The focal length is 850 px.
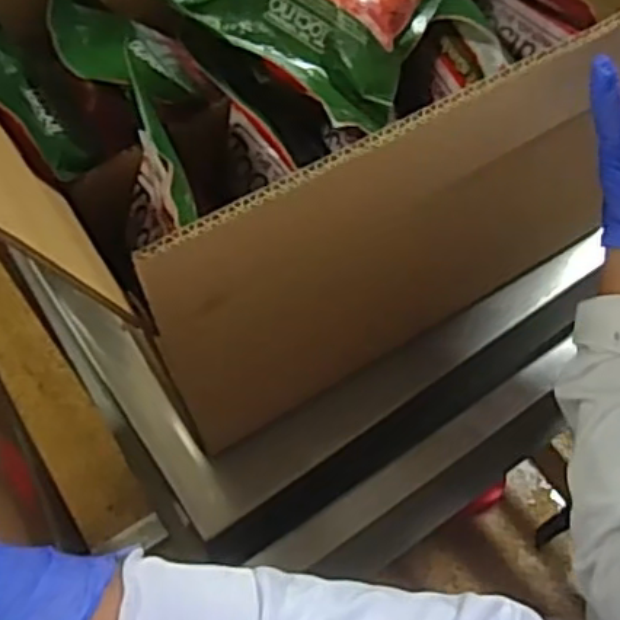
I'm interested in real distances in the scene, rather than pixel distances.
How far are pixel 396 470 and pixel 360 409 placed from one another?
0.276 ft

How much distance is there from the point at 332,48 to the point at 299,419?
0.969 feet

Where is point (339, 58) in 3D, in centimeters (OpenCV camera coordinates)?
(2.0, -16.3, 54.1)

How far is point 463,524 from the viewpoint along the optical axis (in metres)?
1.418

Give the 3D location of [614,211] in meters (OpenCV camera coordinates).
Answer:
(0.171, -0.055, 0.459)

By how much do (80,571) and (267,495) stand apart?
32.8 cm

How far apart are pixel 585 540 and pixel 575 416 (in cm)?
7.2

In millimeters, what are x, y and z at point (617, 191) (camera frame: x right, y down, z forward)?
(170, -65, 452)

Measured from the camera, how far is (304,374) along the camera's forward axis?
2.230 feet

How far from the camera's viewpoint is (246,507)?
0.668m

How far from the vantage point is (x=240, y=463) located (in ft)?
2.206

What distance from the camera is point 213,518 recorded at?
25.69 inches

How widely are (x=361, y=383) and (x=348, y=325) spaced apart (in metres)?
0.056

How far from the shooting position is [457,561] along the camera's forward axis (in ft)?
4.628

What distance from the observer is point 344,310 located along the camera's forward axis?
0.673 m

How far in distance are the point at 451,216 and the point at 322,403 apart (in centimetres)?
18.5

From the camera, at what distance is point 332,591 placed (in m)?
0.372

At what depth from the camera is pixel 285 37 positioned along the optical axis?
0.542 meters
